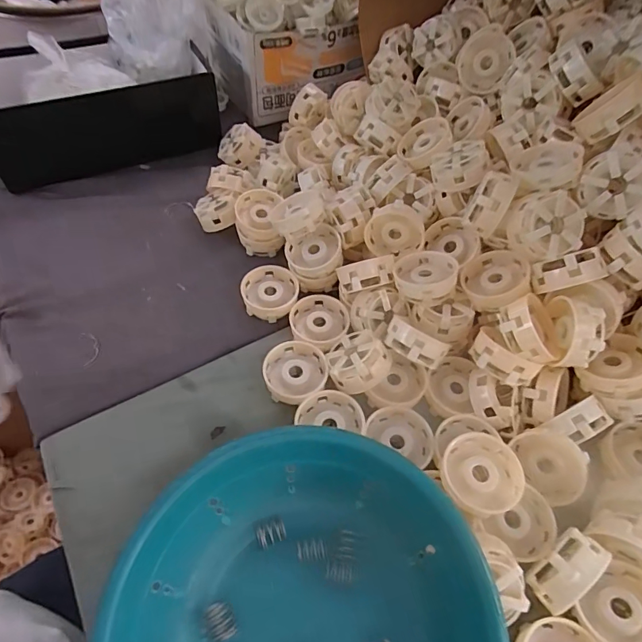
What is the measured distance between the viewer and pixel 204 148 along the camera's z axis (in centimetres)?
71.6

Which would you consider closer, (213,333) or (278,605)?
(278,605)

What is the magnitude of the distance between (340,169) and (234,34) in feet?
1.032

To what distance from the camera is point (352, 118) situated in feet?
1.950

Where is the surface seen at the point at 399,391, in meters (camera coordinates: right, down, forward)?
(0.082, 0.074, 0.454)

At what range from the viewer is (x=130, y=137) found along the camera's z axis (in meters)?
0.670

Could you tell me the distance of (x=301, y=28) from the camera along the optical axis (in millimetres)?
640

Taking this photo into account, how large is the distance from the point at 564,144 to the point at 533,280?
15.3cm

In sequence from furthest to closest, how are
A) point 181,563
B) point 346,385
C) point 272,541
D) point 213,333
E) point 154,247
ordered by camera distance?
1. point 154,247
2. point 213,333
3. point 346,385
4. point 272,541
5. point 181,563

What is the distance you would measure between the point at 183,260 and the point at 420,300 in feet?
1.024

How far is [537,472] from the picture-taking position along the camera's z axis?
41.6 cm

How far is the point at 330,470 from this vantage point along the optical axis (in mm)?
381

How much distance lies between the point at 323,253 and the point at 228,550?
32.3 centimetres

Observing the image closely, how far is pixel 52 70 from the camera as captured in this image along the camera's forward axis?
63.6cm

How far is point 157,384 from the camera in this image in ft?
1.540

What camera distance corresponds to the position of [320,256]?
51.6 cm

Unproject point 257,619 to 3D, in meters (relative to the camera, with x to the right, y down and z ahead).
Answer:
(-0.053, 0.251, 0.366)

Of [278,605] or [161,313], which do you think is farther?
[161,313]

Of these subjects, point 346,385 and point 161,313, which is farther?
point 161,313

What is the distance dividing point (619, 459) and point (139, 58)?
857 mm

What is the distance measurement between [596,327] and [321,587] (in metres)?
0.344

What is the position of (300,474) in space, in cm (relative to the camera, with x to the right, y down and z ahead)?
(-1.9, 13.7, 38.7)

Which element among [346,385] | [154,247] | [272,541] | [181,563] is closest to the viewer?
[181,563]
